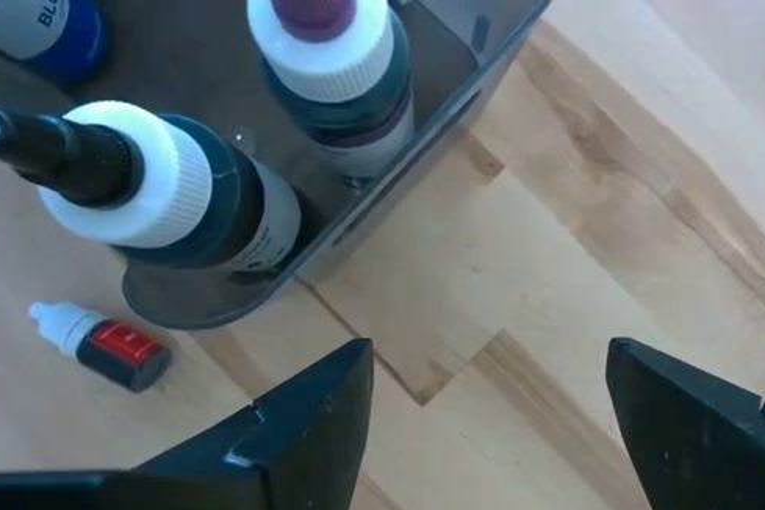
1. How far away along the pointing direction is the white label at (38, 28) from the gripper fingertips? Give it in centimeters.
Approx. 8.1 cm.
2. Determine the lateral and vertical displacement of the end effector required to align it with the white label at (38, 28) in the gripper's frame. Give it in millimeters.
Left by 142 mm and up by 74 mm.
